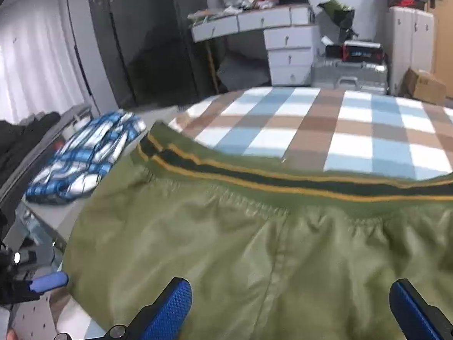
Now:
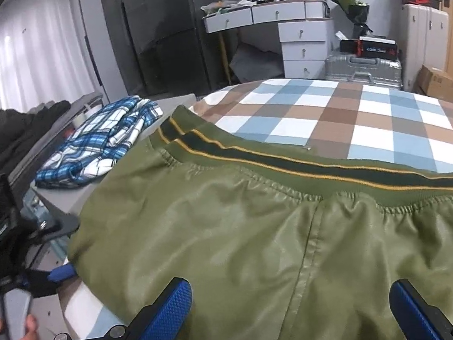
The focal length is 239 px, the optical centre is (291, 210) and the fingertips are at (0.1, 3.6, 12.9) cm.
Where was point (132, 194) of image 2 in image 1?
[116, 211]
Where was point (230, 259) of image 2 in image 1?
[203, 274]
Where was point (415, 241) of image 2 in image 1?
[386, 253]
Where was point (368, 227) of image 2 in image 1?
[334, 241]
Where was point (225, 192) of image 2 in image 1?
[198, 210]
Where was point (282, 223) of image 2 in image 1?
[251, 238]
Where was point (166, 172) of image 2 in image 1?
[146, 188]
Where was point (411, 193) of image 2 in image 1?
[382, 204]
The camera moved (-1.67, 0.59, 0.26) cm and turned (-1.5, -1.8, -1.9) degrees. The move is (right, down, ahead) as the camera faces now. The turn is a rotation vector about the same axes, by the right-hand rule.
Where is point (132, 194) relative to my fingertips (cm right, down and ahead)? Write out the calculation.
Same point in image 1: (116, 211)
Lens distortion: too large to triangulate
Depth by eye ≈ 20.4 cm
Right of the camera ≈ -16.3 cm
Down from the camera ≈ -1.6 cm
Offset = (right, down, depth) - fingertips = (-16.3, -1.6, 20.4) - (0.1, 3.6, 12.9) = (-16.4, -5.2, 7.5) cm
Between the fingers? no
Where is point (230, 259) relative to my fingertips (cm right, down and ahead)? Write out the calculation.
Same point in image 1: (203, 274)
Lens distortion: too large to triangulate
Depth by eye ≈ 16.3 cm
Right of the camera ≈ -4.4 cm
Down from the camera ≈ 3.5 cm
Offset = (right, down, depth) - fingertips = (-4.4, 3.5, 16.3) - (0.1, 3.6, 12.9) = (-4.5, -0.1, 3.4) cm
Between the fingers? no
